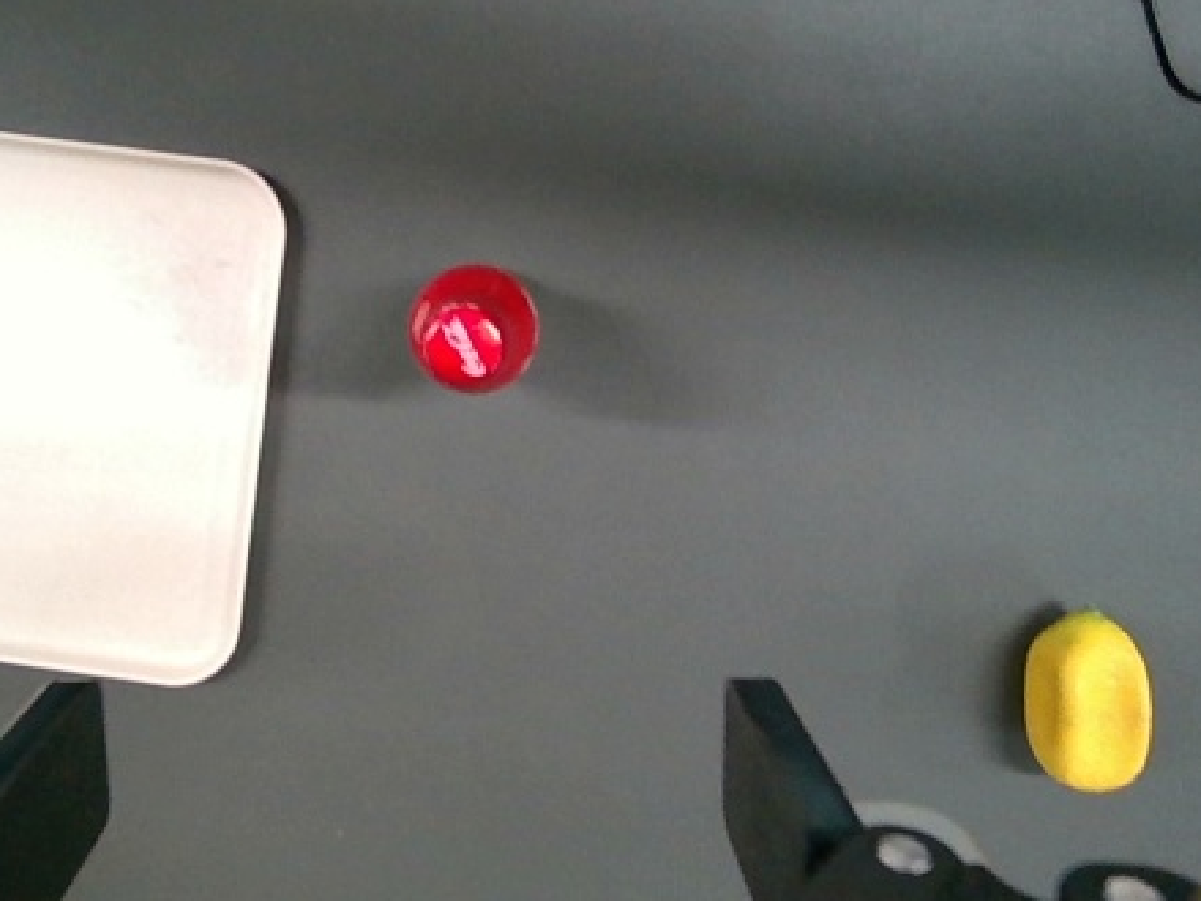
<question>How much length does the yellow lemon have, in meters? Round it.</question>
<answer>0.09 meters</answer>
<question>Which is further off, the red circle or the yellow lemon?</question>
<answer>The yellow lemon</answer>
